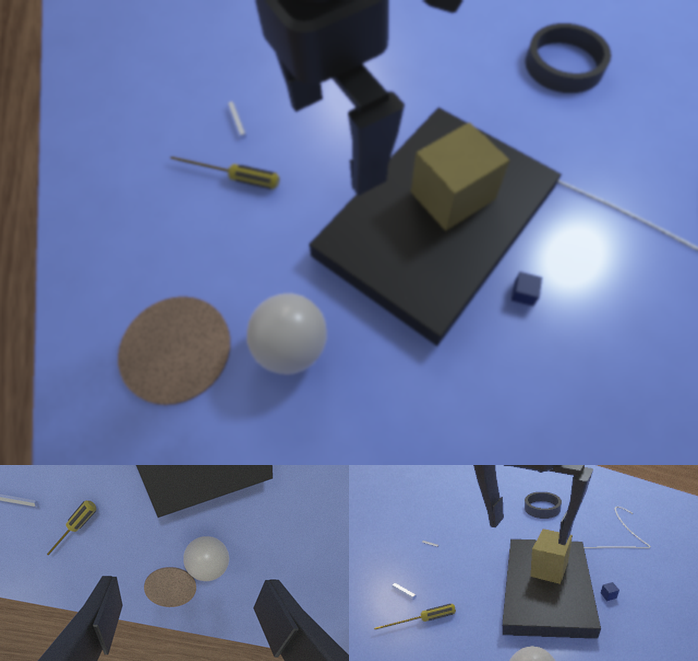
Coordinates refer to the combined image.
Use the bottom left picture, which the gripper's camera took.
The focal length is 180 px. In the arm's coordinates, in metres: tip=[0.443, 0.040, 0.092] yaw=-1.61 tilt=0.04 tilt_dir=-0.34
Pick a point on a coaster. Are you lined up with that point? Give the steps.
Coaster: at (169, 587)
Spot straight below the gripper: (179, 502)
Offset right in the image ≈ -0.012 m
Offset up in the image ≈ -0.164 m
Image right, in the arm's axes = (cos(yaw), sin(yaw)) = (cos(-1.61), sin(-1.61)) = (-0.039, -0.999)
Image up, in the arm's axes = (-sin(yaw), cos(yaw)) = (0.999, -0.039)
Move = offset right × image right + offset up × image up = -0.012 × (-0.039, -0.999) + (-0.164) × (0.999, -0.039) = (-0.163, 0.018) m
Target = tip + move = (0.443, 0.040) + (-0.163, 0.018) = (0.280, 0.058) m
Distance to move = √((-0.163)² + 0.018²) = 0.164 m
Lined up (within 0.02 m)? 0.164 ≥ 0.02, so no
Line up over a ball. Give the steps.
Ball: at (206, 558)
Spot straight below the gripper: (179, 502)
Offset right in the image ≈ 0.035 m
Offset up in the image ≈ -0.062 m
Image right, in the arm's axes = (cos(yaw), sin(yaw)) = (cos(-1.61), sin(-1.61)) = (-0.039, -0.999)
Image up, in the arm's axes = (-sin(yaw), cos(yaw)) = (0.999, -0.039)
Move = offset right × image right + offset up × image up = 0.035 × (-0.039, -0.999) + (-0.062) × (0.999, -0.039) = (-0.063, -0.033) m
Target = tip + move = (0.443, 0.040) + (-0.063, -0.033) = (0.380, 0.007) m
Distance to move = √((-0.063)² + (-0.033)²) = 0.071 m
Already lined up (within 0.02 m)? 0.071 ≥ 0.02, so no
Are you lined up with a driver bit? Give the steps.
Driver bit: at (18, 500)
Spot straight below the gripper: (179, 502)
Offset right in the image ≈ -0.216 m
Offset up in the image ≈ -0.007 m
Image right, in the arm's axes = (cos(yaw), sin(yaw)) = (cos(-1.61), sin(-1.61)) = (-0.039, -0.999)
Image up, in the arm's axes = (-sin(yaw), cos(yaw)) = (0.999, -0.039)
Move = offset right × image right + offset up × image up = -0.216 × (-0.039, -0.999) + (-0.007) × (0.999, -0.039) = (0.001, 0.216) m
Target = tip + move = (0.443, 0.040) + (0.001, 0.216) = (0.444, 0.256) m
Distance to move = √(0.001² + 0.216²) = 0.216 m
Lined up (within 0.02 m)? 0.216 ≥ 0.02, so no
